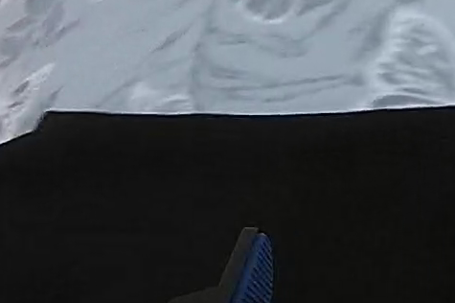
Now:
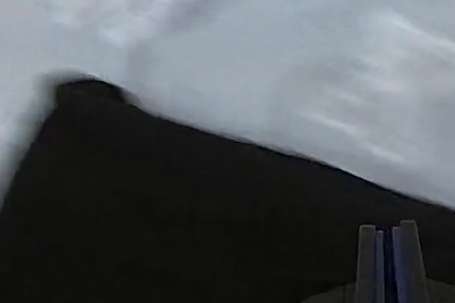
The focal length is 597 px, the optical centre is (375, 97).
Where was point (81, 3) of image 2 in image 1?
out of view
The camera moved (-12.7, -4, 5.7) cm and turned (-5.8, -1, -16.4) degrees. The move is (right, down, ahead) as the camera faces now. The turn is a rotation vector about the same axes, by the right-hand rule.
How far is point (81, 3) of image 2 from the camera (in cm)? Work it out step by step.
Same point in image 1: out of view, so can't triangulate
Depth: about 34.1 cm
